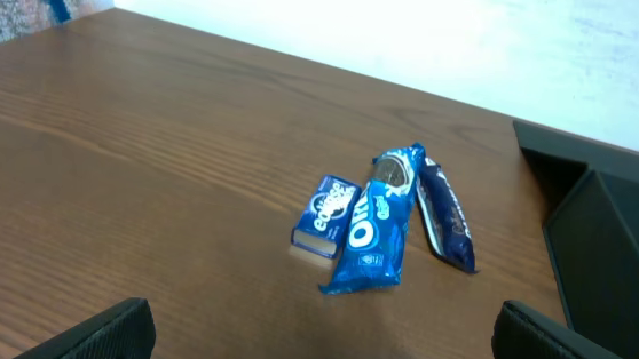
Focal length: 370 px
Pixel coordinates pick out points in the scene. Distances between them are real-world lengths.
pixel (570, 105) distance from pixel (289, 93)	44.3 cm.
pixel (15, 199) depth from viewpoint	29.7 cm.
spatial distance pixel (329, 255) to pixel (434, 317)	9.1 cm.
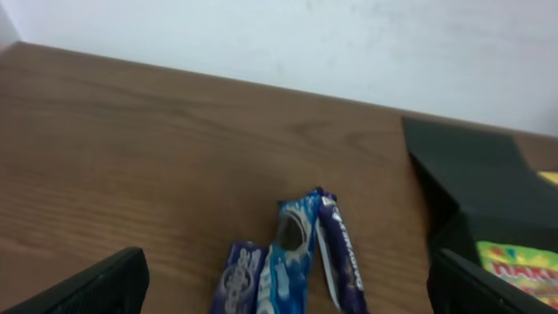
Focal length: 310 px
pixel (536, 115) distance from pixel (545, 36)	15.8 cm.
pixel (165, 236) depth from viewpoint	34.3 cm.
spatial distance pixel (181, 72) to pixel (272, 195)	30.2 cm.
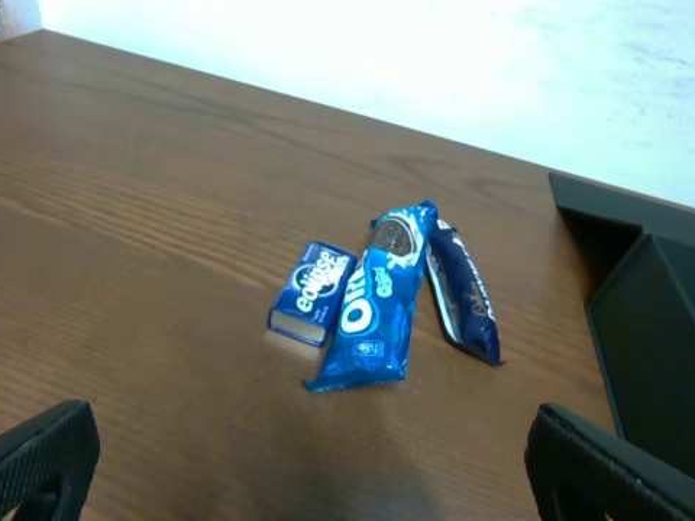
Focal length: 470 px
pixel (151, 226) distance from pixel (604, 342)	35.1 cm.
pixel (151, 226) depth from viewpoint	35.4 cm.
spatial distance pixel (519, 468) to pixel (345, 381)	10.8 cm.
